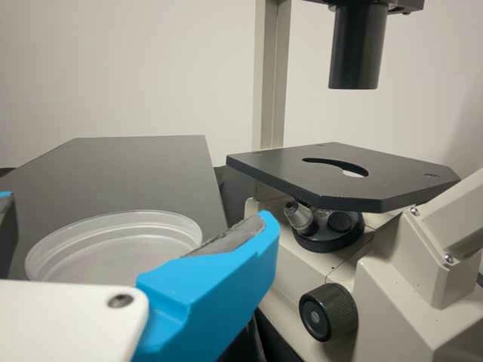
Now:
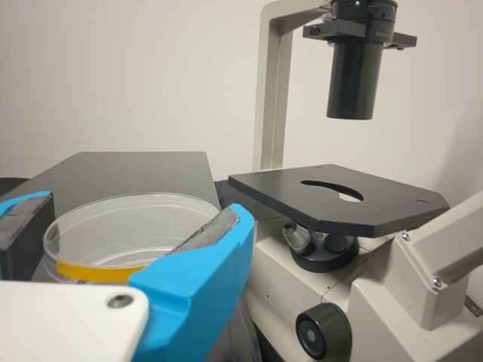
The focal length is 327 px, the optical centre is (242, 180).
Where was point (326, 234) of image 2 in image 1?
[329, 213]
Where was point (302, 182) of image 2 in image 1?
[304, 159]
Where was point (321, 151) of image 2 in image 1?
[323, 131]
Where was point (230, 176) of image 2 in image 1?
[228, 156]
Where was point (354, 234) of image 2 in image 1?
[359, 209]
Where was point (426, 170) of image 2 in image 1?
[433, 145]
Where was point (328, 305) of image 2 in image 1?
[333, 285]
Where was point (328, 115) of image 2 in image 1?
[330, 86]
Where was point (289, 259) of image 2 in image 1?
[291, 239]
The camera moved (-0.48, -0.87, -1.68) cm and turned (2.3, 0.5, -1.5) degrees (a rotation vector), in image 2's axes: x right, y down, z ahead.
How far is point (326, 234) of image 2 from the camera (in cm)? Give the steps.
Match in image 1: (329, 213)
Lens distortion: small
Without the rotation = (329, 213) rotated by (-2.3, -0.5, 1.5) degrees = (325, 228)
Parallax in y = 228 - 234 = -6 px, too small to triangulate
Estimated depth ≈ 36.4 cm
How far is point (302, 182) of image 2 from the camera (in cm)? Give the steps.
Match in image 1: (304, 159)
Lens distortion: small
Without the rotation = (304, 159) rotated by (-2.3, -0.5, 1.5) degrees = (301, 174)
Parallax in y = 174 - 182 = -8 px, too small to triangulate
Estimated depth ≈ 39.1 cm
